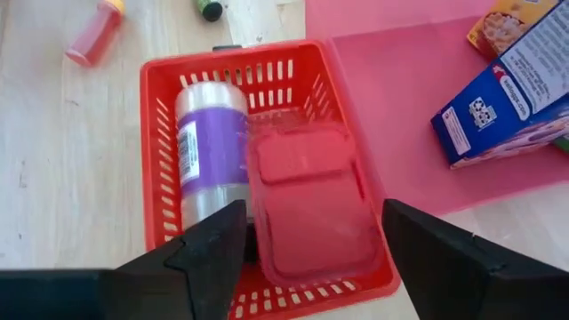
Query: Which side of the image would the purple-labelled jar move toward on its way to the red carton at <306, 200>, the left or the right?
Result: right
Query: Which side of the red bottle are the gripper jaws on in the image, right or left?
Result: right
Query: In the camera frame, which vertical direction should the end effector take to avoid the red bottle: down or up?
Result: down
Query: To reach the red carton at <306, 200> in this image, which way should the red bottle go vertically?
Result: down
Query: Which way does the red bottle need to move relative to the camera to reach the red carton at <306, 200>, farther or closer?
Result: closer
